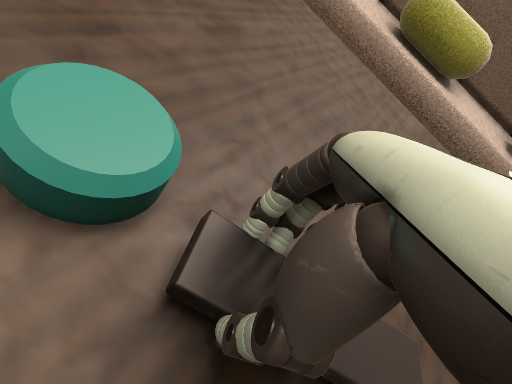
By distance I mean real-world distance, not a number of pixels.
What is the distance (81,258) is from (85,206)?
0.03 meters

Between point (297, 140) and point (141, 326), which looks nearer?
point (141, 326)

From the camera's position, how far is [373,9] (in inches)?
60.33

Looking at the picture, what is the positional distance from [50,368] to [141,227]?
76 millimetres

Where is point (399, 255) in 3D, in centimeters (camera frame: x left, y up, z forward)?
(-3.0, -1.3, 6.4)

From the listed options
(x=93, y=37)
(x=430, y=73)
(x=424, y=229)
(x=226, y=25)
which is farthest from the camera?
(x=430, y=73)

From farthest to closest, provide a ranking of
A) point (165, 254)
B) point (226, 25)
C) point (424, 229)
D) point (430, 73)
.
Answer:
point (430, 73), point (226, 25), point (165, 254), point (424, 229)

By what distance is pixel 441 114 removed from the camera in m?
1.30

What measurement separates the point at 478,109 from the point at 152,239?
2.07 meters

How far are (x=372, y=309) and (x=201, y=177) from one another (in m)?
0.17

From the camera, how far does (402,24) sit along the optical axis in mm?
1400

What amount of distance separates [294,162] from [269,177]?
1.85 inches

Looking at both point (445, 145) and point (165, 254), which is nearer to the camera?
point (165, 254)

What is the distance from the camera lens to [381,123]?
515 millimetres

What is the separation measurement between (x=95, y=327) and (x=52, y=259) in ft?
0.12

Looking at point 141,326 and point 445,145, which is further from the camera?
point 445,145

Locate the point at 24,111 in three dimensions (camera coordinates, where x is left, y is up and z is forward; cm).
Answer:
(10.4, 3.6, 13.6)

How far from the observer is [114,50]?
0.24 m

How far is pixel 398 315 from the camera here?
263 mm

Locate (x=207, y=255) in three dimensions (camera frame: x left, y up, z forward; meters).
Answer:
(0.025, -0.033, 0.156)

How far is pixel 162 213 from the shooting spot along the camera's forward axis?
18.9 cm

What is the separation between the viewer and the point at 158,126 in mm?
176

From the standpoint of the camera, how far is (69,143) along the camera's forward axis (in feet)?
0.46
